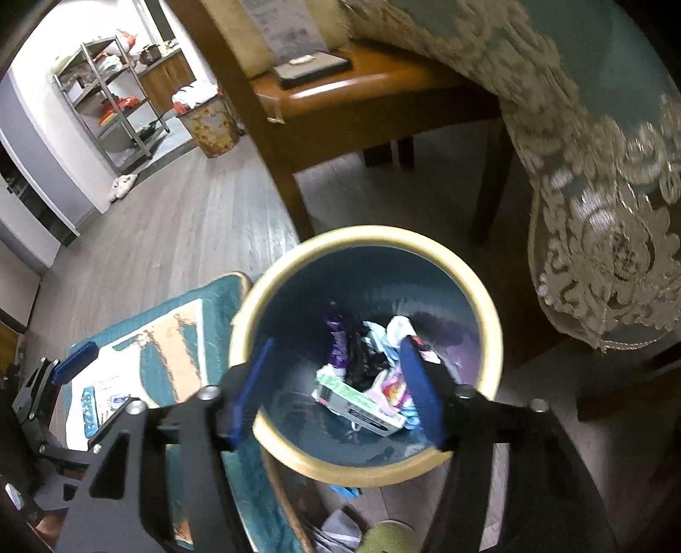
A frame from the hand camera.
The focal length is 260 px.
Depth estimate for point x=491, y=255, please.
A) 25 centimetres
B) 36 centimetres
C) 53 centimetres
C

Is point x=516, y=426 less than 2.5 centimetres out from the lens?
A) Yes
B) No
B

Work out how far point x=224, y=339 is from the camera's viewpoint.
A) 53 centimetres
B) 30 centimetres
B

Which would the camera see as farther away: point x=408, y=460 or point x=444, y=315?
A) point x=444, y=315
B) point x=408, y=460
A

What's the depth to point x=532, y=409?
A) 4 centimetres
B) 2 centimetres
C) 6 centimetres
C

Please tell me the depth of point x=547, y=269 as seen from the camera.
A) 17 centimetres
B) 36 centimetres
A

I'd like to know the distance between point x=532, y=409 and point x=444, y=315.
A) 26 centimetres
B) 12 centimetres
C) 3 centimetres
D) 6 centimetres
A

